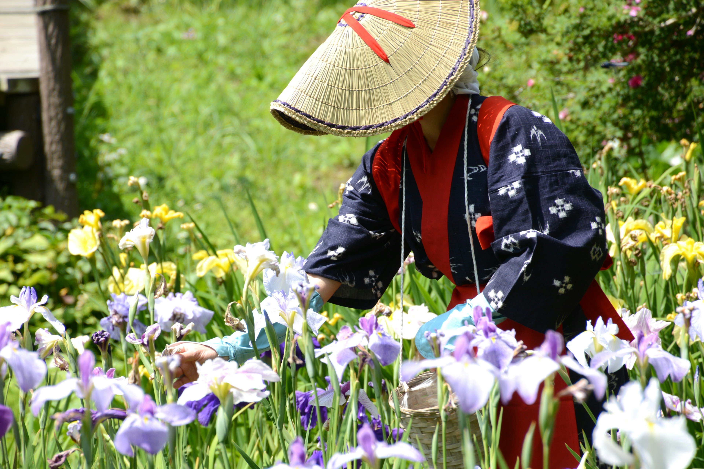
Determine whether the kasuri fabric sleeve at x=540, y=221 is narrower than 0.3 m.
yes
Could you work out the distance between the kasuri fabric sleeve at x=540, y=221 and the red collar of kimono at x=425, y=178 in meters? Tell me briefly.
Around 0.34 m, point to point.
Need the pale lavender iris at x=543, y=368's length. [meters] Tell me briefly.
0.15 m.
